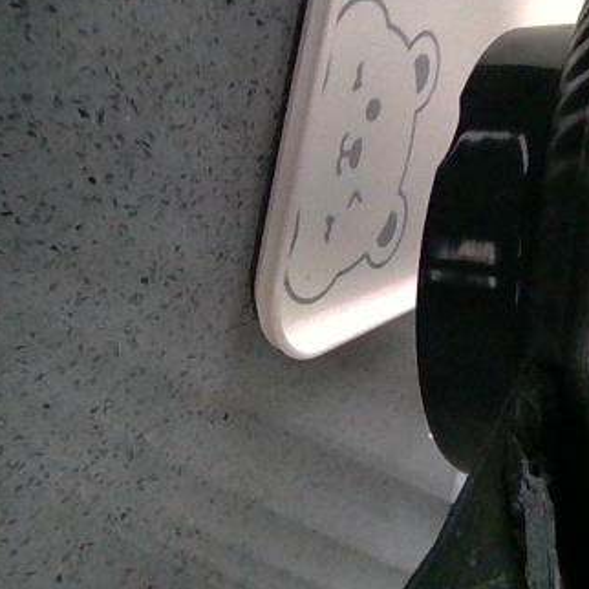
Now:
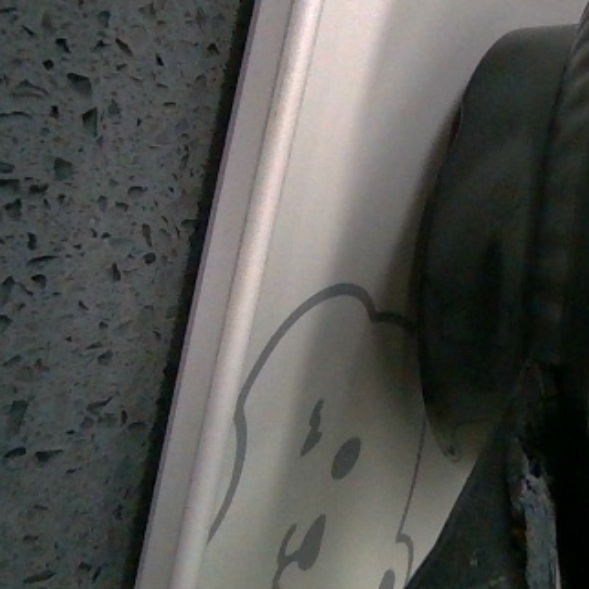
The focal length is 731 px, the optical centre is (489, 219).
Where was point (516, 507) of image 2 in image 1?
on the gripper
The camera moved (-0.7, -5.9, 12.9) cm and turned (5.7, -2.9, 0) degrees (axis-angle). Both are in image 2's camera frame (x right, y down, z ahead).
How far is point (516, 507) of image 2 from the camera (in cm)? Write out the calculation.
Match in image 1: it moves with the camera, so can't triangulate
Estimated depth ≈ 6.9 cm
